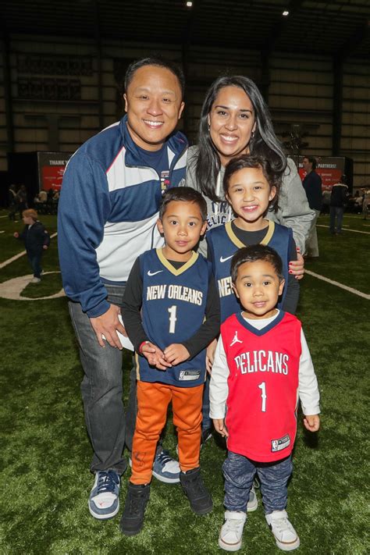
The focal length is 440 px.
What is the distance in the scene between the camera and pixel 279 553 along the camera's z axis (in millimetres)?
1945

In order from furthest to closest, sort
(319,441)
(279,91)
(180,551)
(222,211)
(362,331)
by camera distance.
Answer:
(279,91), (362,331), (319,441), (222,211), (180,551)

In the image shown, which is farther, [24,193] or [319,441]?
[24,193]

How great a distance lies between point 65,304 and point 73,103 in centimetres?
2112

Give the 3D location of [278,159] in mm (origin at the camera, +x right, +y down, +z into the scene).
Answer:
(477, -602, 2232)

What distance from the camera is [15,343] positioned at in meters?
4.54

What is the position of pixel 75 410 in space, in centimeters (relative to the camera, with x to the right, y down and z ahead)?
(-81, 98, 322)

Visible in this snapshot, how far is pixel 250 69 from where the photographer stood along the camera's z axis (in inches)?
1006

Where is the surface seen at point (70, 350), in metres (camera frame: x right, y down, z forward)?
(-1.14, 0.73, 4.35)

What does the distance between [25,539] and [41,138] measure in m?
25.2

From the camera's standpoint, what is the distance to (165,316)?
82.0 inches

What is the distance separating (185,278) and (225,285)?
224 millimetres

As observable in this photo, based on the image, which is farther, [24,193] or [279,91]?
[279,91]

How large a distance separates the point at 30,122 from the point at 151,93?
81.1 ft

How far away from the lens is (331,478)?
8.05ft

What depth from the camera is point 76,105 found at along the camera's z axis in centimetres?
2411

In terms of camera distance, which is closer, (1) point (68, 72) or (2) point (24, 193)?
(2) point (24, 193)

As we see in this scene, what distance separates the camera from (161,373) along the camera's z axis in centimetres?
210

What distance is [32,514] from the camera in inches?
86.2

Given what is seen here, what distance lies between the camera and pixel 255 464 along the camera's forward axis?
2.01 m

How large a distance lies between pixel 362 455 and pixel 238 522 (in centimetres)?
105

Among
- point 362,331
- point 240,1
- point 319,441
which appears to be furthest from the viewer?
point 240,1

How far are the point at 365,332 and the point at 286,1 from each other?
22323 mm
